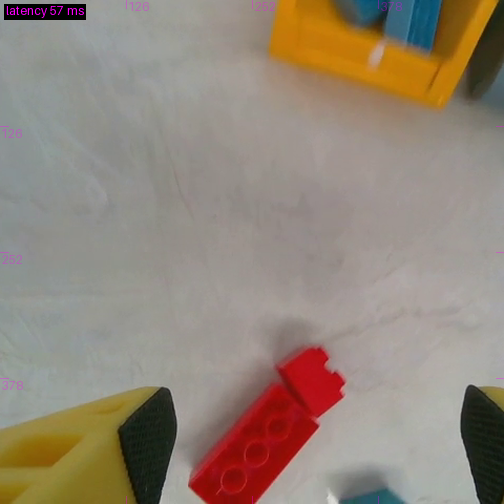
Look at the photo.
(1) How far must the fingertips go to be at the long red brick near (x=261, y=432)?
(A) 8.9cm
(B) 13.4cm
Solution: B
